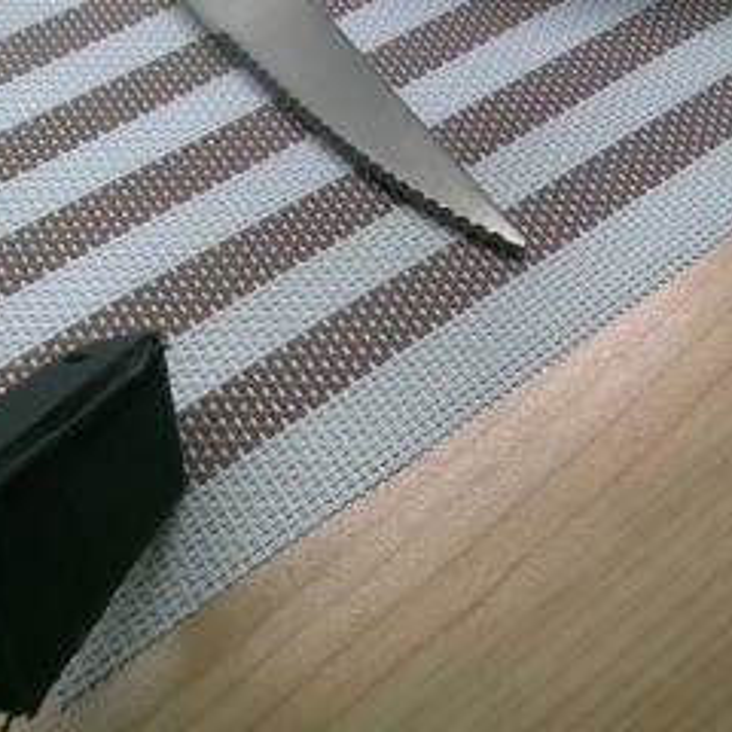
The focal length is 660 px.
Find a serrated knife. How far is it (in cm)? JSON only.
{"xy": [349, 114], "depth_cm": 11.7}
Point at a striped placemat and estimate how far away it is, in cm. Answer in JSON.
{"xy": [93, 199], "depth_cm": 11.3}
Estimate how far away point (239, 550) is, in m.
0.090
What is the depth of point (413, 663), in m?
0.085
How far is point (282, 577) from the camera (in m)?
0.089
